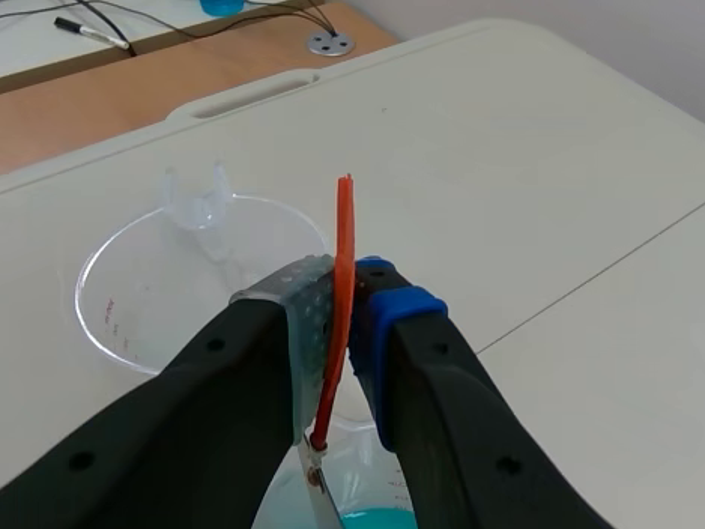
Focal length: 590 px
Straight-line distance, the surface at 50,444 to the surface at 98,478: 25 cm.
The surface at 460,501 is at a depth of 6 cm.
Subtracting the depth of the surface at 571,356 from that of the surface at 633,44 gives 30 cm.
Relative to the camera, the surface at 98,478 sits at a depth of 6 cm.
